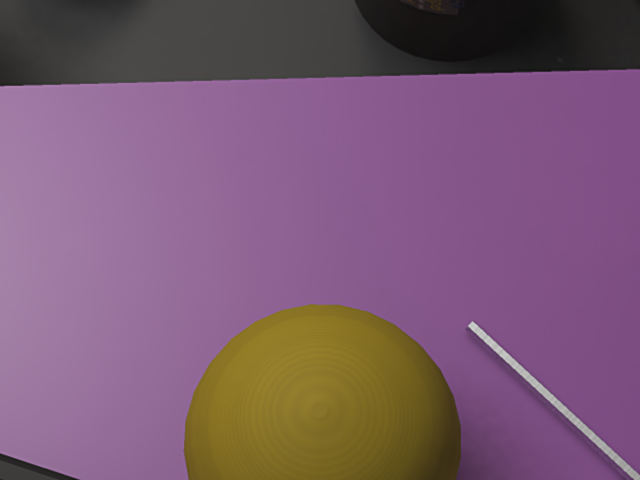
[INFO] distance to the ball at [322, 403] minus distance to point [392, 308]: -2.6 inches
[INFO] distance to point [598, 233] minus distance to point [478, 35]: -11.0 inches
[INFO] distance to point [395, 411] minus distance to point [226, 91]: -3.2 inches
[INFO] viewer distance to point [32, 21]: 26.2 inches
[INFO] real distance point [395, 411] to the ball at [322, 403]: 0.6 inches
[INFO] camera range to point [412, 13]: 24.5 inches
